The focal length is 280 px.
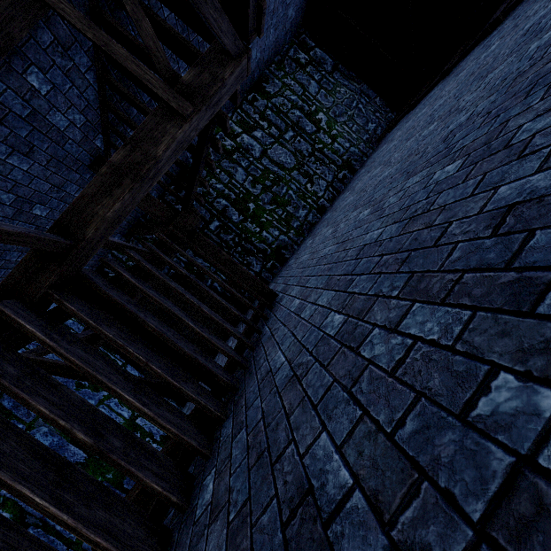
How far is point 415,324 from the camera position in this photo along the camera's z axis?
129cm

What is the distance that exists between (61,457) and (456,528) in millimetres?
2406

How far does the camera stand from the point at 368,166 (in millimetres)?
6991

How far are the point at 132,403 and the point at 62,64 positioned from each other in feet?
13.1

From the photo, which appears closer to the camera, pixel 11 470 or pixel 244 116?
pixel 11 470

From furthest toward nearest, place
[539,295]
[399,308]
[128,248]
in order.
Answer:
1. [128,248]
2. [399,308]
3. [539,295]

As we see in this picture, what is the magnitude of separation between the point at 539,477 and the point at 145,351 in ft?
9.62

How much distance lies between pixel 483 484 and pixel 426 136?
161 inches

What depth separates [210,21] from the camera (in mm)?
2103

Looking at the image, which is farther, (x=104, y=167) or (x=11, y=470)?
(x=104, y=167)

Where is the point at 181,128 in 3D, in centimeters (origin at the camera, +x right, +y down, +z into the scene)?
(-90, -141, 271)

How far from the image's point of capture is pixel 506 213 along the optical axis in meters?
1.27

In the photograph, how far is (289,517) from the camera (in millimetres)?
1138

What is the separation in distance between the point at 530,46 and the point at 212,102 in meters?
2.98

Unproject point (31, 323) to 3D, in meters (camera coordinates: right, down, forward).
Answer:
(-2.00, 0.40, 2.31)

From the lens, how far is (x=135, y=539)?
182 cm

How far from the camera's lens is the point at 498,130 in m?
1.95

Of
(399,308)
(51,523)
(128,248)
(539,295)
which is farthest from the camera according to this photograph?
(128,248)

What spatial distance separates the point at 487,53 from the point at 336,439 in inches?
214

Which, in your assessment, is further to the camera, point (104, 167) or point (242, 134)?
point (242, 134)

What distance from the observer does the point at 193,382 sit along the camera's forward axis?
2979 millimetres

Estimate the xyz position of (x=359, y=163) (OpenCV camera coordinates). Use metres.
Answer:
(2.58, -3.45, 8.74)

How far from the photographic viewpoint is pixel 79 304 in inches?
108
